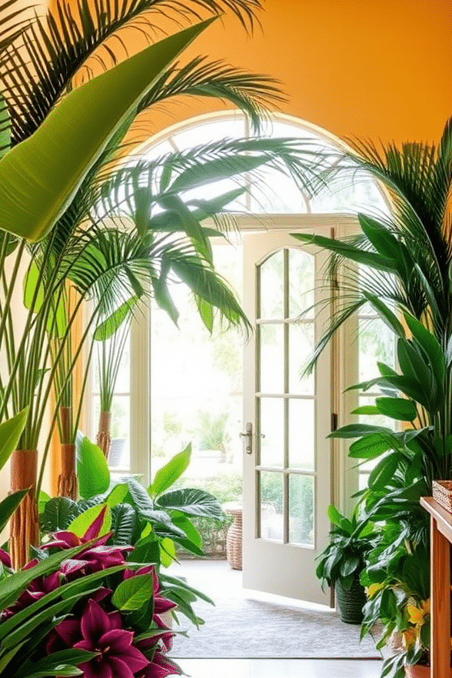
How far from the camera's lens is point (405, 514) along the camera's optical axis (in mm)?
3982

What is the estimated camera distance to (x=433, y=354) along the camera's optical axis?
153 inches

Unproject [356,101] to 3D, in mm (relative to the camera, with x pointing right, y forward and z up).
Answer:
(622, 5315, 1131)

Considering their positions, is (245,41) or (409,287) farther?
(245,41)

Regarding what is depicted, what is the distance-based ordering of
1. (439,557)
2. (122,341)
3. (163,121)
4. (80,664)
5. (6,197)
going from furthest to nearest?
1. (163,121)
2. (122,341)
3. (439,557)
4. (80,664)
5. (6,197)

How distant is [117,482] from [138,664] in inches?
56.1

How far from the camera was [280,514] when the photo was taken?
5820 mm

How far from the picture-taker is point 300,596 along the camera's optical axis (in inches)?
227

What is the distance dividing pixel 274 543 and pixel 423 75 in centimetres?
248

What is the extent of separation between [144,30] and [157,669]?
3299 millimetres

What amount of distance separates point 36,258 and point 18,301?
1.29 meters

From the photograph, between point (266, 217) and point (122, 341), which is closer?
point (122, 341)

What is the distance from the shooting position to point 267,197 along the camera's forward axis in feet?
19.4

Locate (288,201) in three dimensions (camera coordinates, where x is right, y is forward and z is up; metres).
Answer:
(0.33, 5.94, 0.73)

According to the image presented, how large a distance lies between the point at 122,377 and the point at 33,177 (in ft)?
14.4

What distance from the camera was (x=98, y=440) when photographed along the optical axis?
4.63m

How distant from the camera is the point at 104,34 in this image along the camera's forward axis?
8.83 feet

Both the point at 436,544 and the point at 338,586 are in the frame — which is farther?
the point at 338,586

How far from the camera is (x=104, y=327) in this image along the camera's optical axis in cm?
443

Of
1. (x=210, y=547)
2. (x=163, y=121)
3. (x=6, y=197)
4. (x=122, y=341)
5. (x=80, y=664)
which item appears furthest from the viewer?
(x=210, y=547)

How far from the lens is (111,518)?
3.78m

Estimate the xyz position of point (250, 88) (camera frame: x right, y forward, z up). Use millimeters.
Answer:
(75, 3328, 747)

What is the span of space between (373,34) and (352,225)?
97 centimetres
